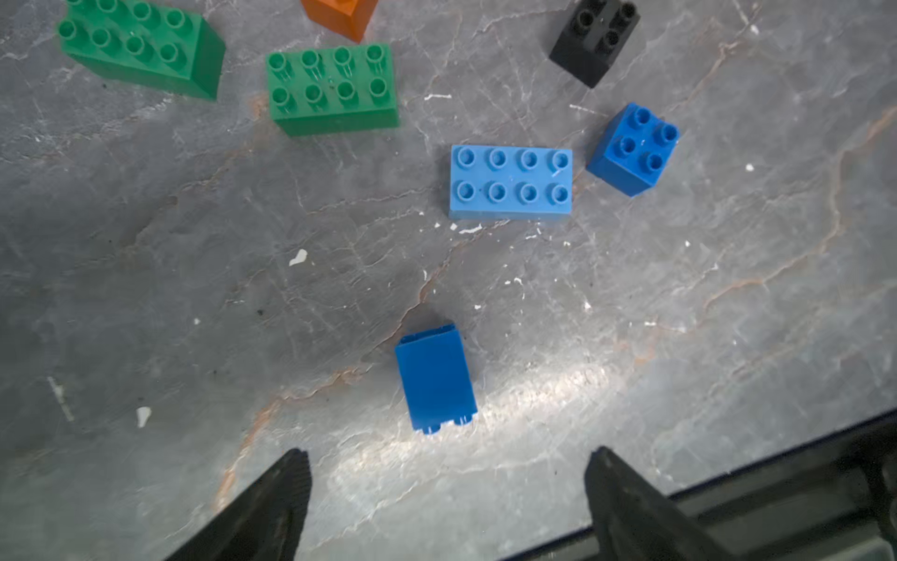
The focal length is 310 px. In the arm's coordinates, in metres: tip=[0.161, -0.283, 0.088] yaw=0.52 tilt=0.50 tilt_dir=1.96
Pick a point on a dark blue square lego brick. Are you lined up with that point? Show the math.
Dark blue square lego brick: at (434, 372)
Where the gripper would land: (437, 401)
Error right in the image: about -0.002 m
Error up in the image: about 0.013 m
Image right, in the arm's axes = (cos(yaw), sin(yaw)) = (cos(0.52), sin(0.52)) = (0.868, 0.497)
Image up, in the arm's axes = (-sin(yaw), cos(yaw)) = (-0.497, 0.868)
Move = error right * image right + error up * image up = -0.002 * (0.868, 0.497) + 0.013 * (-0.497, 0.868) = (-0.008, 0.010) m
Goal = tip + move = (0.161, -0.283) + (-0.008, 0.010) = (0.153, -0.273) m
Length of the move = sqrt((-0.008)^2 + 0.010^2) = 0.013 m
Lined up (within 0.02 m)? 0.013 < 0.02, so yes
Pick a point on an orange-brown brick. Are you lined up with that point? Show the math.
Orange-brown brick: at (341, 18)
Where the gripper would land: (437, 401)
Error right in the image: about -0.050 m
Error up in the image: about 0.182 m
Image right, in the arm's axes = (cos(yaw), sin(yaw)) = (cos(0.52), sin(0.52)) = (0.868, 0.497)
Image up, in the arm's axes = (-sin(yaw), cos(yaw)) = (-0.497, 0.868)
Move = error right * image right + error up * image up = -0.050 * (0.868, 0.497) + 0.182 * (-0.497, 0.868) = (-0.134, 0.133) m
Goal = tip + move = (0.161, -0.283) + (-0.134, 0.133) = (0.027, -0.150) m
Length of the move = sqrt((-0.134)^2 + 0.133^2) = 0.189 m
Lined up (within 0.02 m)? 0.189 >= 0.02, so no
